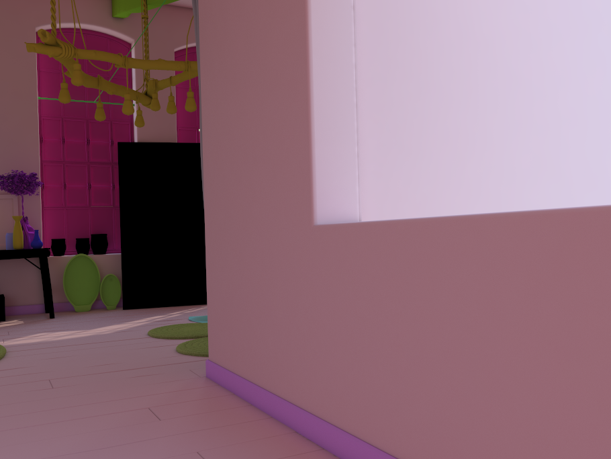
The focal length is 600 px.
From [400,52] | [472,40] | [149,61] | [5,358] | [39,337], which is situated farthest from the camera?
[39,337]

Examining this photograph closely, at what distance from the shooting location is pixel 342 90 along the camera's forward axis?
2606 mm

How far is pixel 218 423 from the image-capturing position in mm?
2801

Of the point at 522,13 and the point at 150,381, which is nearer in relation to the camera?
the point at 522,13

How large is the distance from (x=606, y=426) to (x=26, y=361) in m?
4.14

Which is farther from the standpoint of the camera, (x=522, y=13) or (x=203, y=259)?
(x=203, y=259)

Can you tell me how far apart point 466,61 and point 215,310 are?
6.56 feet

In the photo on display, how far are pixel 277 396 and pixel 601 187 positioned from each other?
2244mm

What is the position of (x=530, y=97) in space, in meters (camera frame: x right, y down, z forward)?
(1.21, -0.71, 3.26)

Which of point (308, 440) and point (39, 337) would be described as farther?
point (39, 337)

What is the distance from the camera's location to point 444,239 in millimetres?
1806

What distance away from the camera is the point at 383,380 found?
210 cm

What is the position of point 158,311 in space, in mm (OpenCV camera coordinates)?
(-1799, 1005, 7248)

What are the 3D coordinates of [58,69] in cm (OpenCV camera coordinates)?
(-324, -209, 777)

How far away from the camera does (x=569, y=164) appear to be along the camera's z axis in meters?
3.40

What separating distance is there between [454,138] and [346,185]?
0.74m

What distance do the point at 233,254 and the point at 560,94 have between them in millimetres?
2038

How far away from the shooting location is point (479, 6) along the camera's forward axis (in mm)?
3101

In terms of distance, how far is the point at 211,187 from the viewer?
3636 mm

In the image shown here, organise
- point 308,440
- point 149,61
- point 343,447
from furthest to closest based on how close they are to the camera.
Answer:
point 149,61 > point 308,440 > point 343,447

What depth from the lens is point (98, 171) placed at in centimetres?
797

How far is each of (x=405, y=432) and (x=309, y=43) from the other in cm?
160

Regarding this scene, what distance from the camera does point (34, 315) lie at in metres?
7.16
